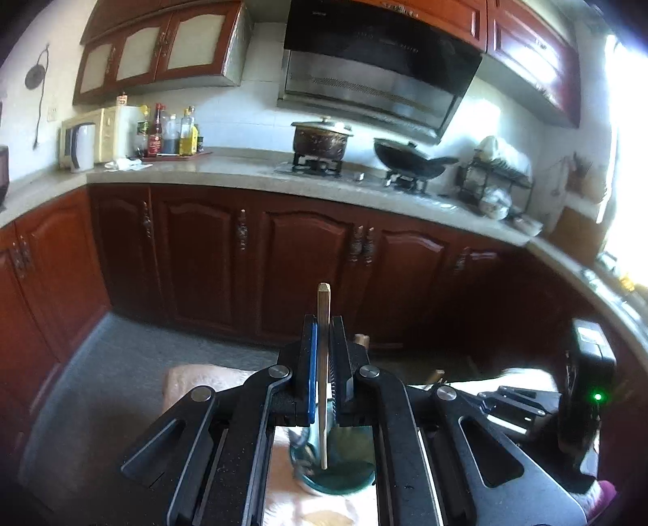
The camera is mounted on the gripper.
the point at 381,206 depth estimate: 31 in
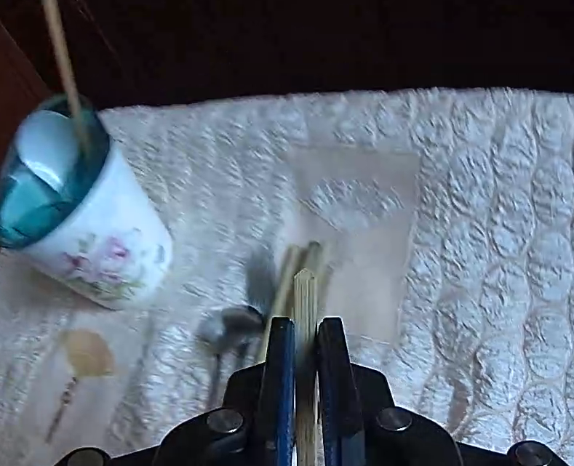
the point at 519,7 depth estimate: 27 in
